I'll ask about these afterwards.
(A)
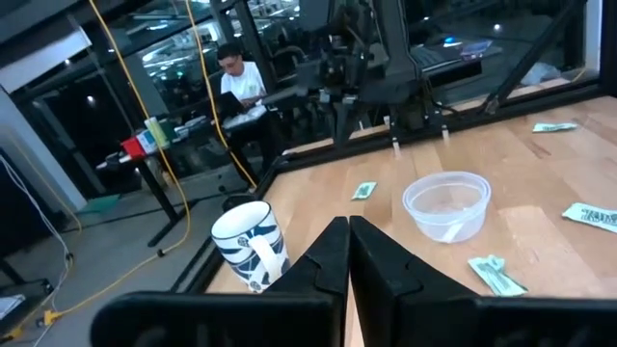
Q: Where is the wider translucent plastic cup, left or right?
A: right
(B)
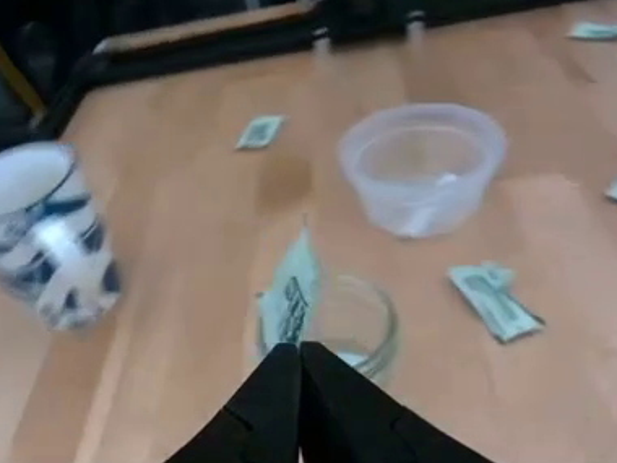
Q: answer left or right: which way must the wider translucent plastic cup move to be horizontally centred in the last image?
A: left
